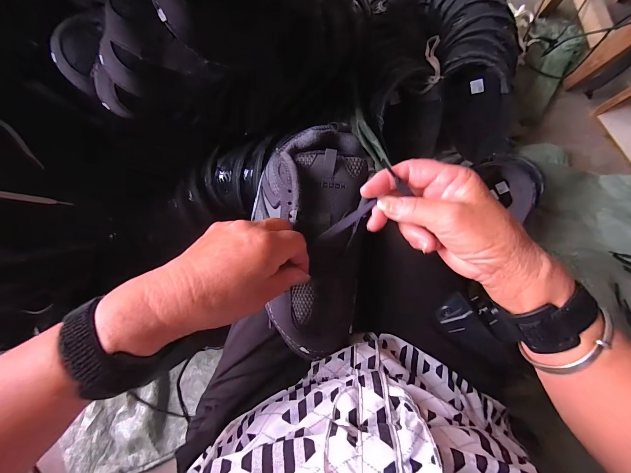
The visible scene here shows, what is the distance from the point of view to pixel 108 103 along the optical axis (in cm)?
41.3

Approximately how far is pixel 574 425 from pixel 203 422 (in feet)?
1.096

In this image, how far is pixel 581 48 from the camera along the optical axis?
78.9 cm

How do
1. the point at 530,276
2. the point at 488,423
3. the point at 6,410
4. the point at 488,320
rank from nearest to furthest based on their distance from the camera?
the point at 6,410 < the point at 530,276 < the point at 488,320 < the point at 488,423

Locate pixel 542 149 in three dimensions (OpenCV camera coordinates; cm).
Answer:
(56.3, -21.6, 72.6)

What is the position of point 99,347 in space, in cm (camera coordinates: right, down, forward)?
(-12.5, 6.5, 17.0)

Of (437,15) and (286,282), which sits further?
(437,15)

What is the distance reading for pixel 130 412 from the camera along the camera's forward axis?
65.1 cm

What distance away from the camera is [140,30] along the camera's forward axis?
35.9cm

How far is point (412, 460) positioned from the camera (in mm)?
159

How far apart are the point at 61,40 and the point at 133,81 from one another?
0.104 m

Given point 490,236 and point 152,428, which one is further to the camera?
point 152,428

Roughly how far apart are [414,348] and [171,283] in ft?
0.804

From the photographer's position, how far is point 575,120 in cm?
79.0

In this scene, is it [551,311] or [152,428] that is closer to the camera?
[551,311]

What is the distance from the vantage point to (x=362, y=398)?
0.222 metres

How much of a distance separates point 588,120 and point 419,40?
0.531 metres

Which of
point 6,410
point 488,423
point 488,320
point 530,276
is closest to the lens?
point 6,410

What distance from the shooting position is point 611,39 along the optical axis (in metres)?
0.659

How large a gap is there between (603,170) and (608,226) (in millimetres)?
181

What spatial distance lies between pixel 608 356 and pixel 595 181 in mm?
771

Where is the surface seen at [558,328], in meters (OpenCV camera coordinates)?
(0.169, 0.064, 0.204)

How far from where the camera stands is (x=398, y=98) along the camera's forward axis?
2.254 ft
